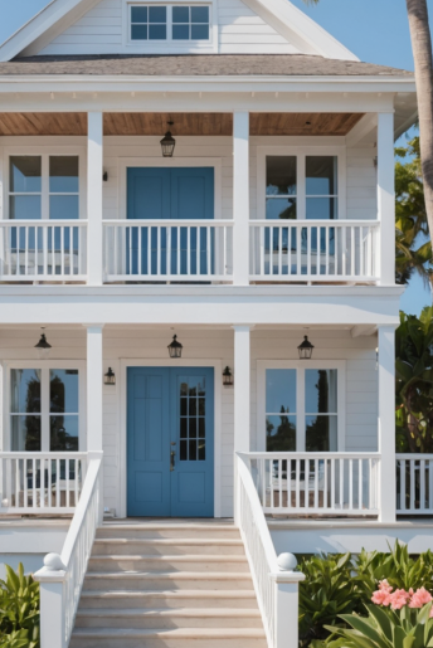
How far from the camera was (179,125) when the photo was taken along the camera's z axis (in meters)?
13.4

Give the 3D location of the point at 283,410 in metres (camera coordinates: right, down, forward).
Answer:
(1.01, 1.31, 13.83)

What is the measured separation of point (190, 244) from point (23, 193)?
2.79m

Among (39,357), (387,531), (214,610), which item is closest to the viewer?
(214,610)

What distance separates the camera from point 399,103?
41.6 feet

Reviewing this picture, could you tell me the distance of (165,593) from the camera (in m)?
9.68

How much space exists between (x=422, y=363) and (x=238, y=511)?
9.23 m

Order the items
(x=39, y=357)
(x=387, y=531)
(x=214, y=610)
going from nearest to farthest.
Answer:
(x=214, y=610) < (x=387, y=531) < (x=39, y=357)

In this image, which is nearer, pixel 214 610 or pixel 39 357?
pixel 214 610

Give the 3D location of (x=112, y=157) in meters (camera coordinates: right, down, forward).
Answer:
(-1.60, -2.56, 13.89)

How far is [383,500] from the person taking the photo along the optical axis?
1182 cm

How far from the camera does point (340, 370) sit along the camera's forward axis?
13.9 meters

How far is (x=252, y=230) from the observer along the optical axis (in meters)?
13.7

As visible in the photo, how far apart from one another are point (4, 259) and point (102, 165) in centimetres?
200

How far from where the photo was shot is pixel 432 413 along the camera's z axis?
70.5ft

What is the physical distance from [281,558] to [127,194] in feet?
24.2

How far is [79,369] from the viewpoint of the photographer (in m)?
13.8

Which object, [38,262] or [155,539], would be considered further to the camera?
[38,262]

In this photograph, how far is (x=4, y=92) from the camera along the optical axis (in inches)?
469

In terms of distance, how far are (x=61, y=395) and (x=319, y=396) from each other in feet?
12.9

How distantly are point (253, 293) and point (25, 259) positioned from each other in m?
3.07

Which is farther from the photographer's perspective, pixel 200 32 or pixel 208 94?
pixel 200 32

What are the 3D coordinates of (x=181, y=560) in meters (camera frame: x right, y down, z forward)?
(-0.40, 2.71, 10.40)
